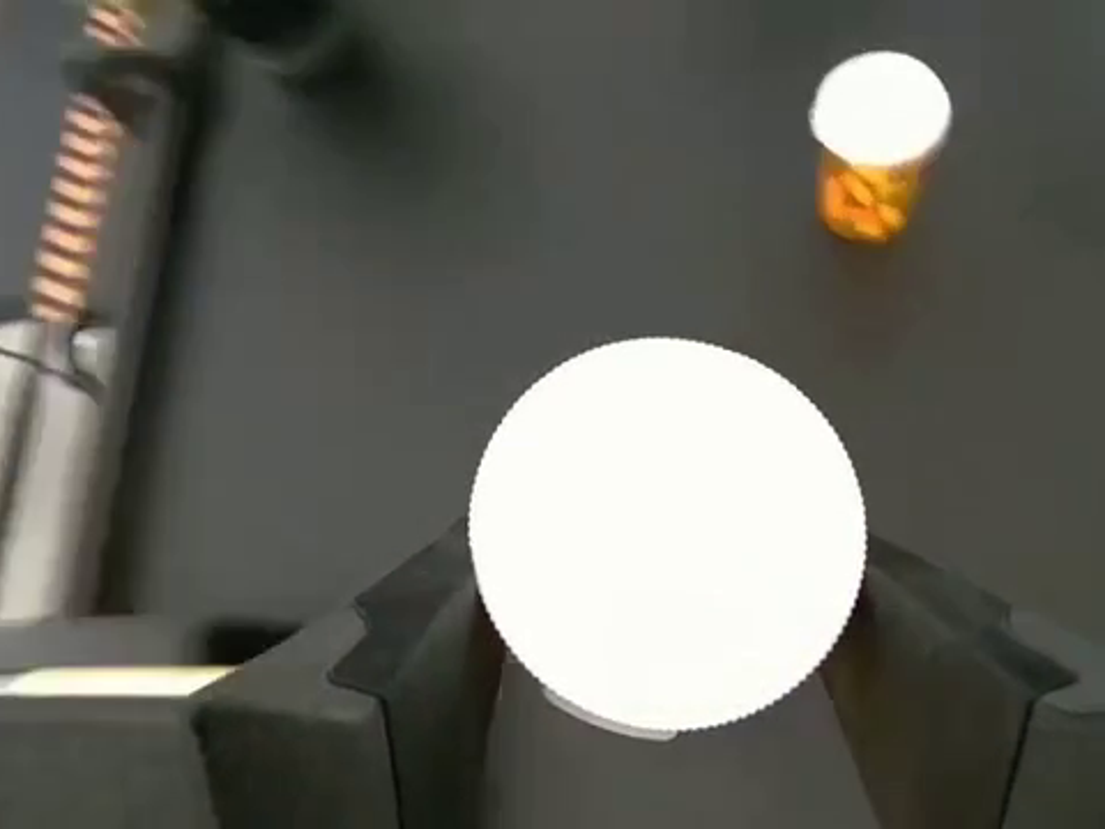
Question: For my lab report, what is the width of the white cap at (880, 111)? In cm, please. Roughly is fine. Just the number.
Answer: 5

